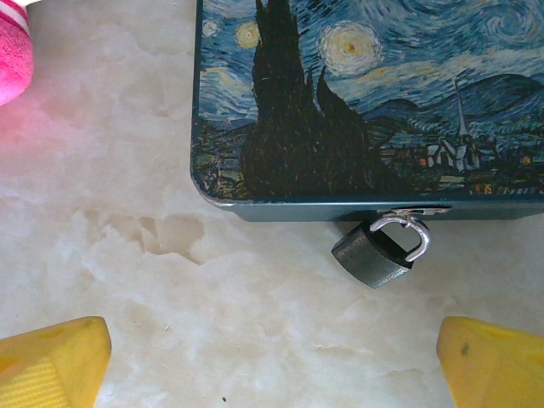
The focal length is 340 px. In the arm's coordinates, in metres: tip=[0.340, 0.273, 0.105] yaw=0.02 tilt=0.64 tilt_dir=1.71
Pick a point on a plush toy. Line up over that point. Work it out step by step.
Plush toy: pixel (15, 44)
Spot straight below the gripper: (289, 302)
Error right in the picture ≈ -0.150 m
Error up in the picture ≈ 0.143 m
Picture right, in the arm's axes = (cos(yaw), sin(yaw)) = (cos(0.02), sin(0.02)) = (1.000, 0.020)
Picture up, in the arm's axes = (-sin(yaw), cos(yaw)) = (-0.020, 1.000)
Move = error right · picture right + error up · picture up = -0.150 · (1.000, 0.020) + 0.143 · (-0.020, 1.000) = (-0.153, 0.140) m
Target = tip + move = (0.340, 0.273) + (-0.153, 0.140) = (0.187, 0.413) m
Distance to move = √((-0.153)² + 0.140²) = 0.207 m
Already lined up (within 0.02 m)? 0.207 ≥ 0.02, so no
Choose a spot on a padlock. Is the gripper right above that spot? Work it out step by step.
Padlock: pixel (367, 252)
Spot straight below the gripper: (289, 302)
Error right in the picture ≈ 0.040 m
Error up in the picture ≈ 0.025 m
Picture right, in the arm's axes = (cos(yaw), sin(yaw)) = (cos(0.02), sin(0.02)) = (1.000, 0.020)
Picture up, in the arm's axes = (-sin(yaw), cos(yaw)) = (-0.020, 1.000)
Move = error right · picture right + error up · picture up = 0.040 · (1.000, 0.020) + 0.025 · (-0.020, 1.000) = (0.040, 0.026) m
Target = tip + move = (0.340, 0.273) + (0.040, 0.026) = (0.380, 0.299) m
Distance to move = √(0.040² + 0.026²) = 0.048 m
Lined up (within 0.02 m)? 0.048 ≥ 0.02, so no
